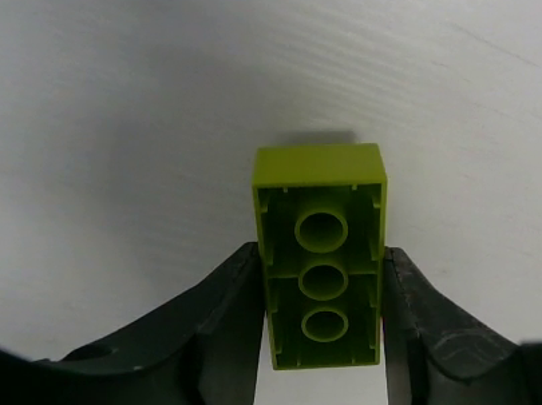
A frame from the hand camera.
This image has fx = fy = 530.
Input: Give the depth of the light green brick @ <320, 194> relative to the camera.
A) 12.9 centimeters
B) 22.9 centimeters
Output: A
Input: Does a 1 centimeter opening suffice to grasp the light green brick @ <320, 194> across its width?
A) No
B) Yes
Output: A
